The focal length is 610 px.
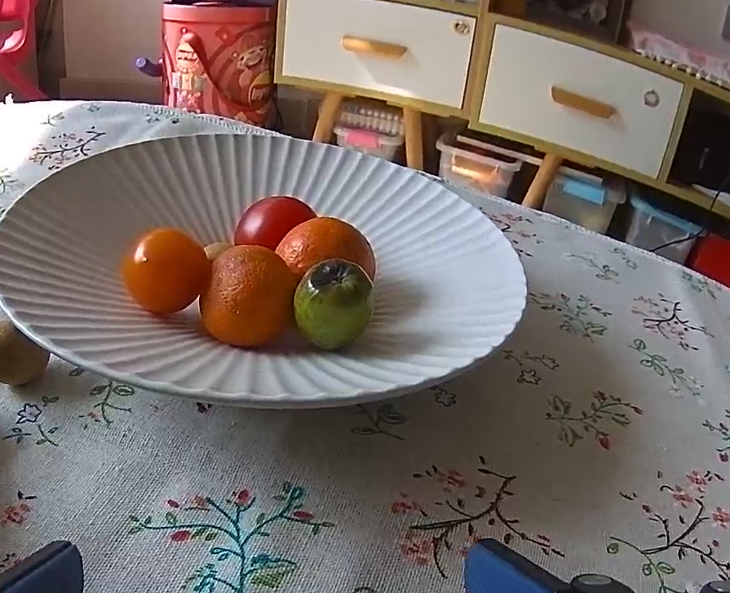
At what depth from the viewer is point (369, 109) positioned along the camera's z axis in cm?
120.4

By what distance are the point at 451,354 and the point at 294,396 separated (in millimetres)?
60

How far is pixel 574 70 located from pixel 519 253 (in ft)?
2.669

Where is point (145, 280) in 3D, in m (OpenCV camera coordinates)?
(-0.077, -0.007, 0.207)

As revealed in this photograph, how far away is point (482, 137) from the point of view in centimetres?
119.5

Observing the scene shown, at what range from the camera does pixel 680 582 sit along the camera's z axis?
16.8 cm

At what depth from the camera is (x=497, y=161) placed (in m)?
1.184

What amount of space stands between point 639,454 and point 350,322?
0.427ft

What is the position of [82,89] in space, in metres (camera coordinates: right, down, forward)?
(-0.797, -0.646, 1.588)

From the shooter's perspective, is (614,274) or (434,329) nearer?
(434,329)

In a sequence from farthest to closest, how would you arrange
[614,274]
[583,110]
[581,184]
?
[581,184]
[583,110]
[614,274]

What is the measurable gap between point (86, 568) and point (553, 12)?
1.343 metres

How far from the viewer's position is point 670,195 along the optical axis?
1117 millimetres

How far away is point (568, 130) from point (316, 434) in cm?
102.6

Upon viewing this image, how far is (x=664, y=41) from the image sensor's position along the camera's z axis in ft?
3.343

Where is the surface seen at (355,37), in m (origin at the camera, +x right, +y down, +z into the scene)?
(-0.004, -0.496, 1.089)

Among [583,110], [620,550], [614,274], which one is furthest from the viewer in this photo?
[583,110]

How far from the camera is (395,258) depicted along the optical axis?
0.899 ft

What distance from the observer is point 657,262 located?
1.279 feet

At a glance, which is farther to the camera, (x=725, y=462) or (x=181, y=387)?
(x=725, y=462)

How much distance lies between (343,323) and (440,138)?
107.2cm

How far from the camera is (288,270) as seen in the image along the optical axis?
21.1cm

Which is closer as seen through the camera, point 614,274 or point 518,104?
point 614,274
